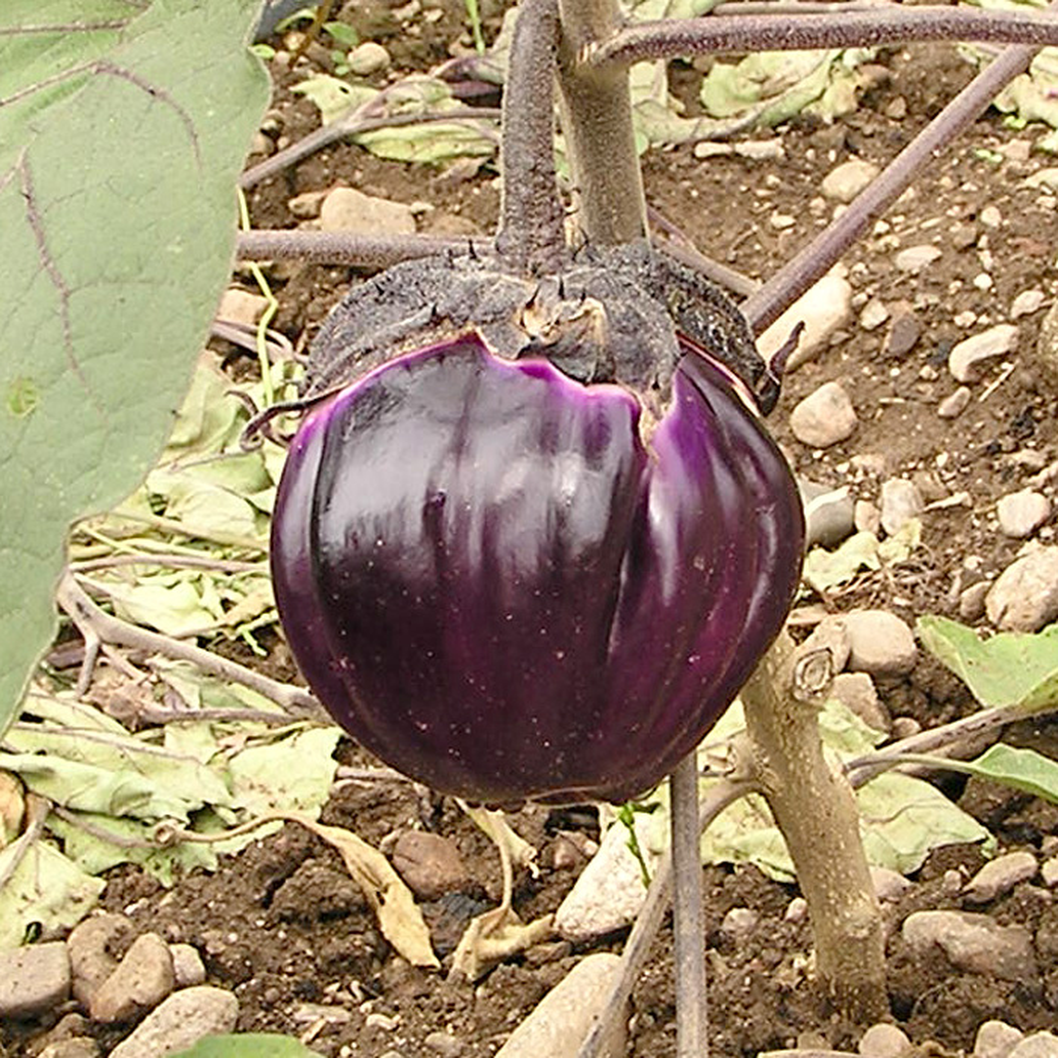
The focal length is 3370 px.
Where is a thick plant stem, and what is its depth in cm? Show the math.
Location: (816, 825)
Edge pixels: (774, 644), (868, 1019)
Size in pixels = √((868 − 774)² + (1019 − 644)²) = 387 px
Real size ≈ 9.9 cm
Distance = focal length × real size ÷ size in pixels = 3370 × 9.9 ÷ 387 = 86.2 cm
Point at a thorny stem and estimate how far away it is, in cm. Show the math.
Location: (883, 191)
Edge pixels: (750, 324), (1052, 3)
Size in pixels = √((1052 − 750)² + (324 − 3)²) = 441 px
Real size ≈ 10.7 cm
Distance = focal length × real size ÷ size in pixels = 3370 × 10.7 ÷ 441 = 81.8 cm
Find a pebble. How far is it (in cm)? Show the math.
Location: (972, 943)
Edge pixels: (904, 922), (1034, 960)
Size in pixels = √((1034 − 904)² + (960 − 922)²) = 135 px
Real size ≈ 3.8 cm
Distance = focal length × real size ÷ size in pixels = 3370 × 3.8 ÷ 135 = 94.9 cm
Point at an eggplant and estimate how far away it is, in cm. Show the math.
Location: (534, 566)
Edge pixels: (271, 561), (797, 566)
Size in pixels = √((797 − 271)² + (566 − 561)²) = 526 px
Real size ≈ 10.6 cm
Distance = focal length × real size ÷ size in pixels = 3370 × 10.6 ÷ 526 = 67.9 cm
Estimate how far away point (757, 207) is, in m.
1.360
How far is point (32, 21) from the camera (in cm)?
71.3
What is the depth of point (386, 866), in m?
1.017
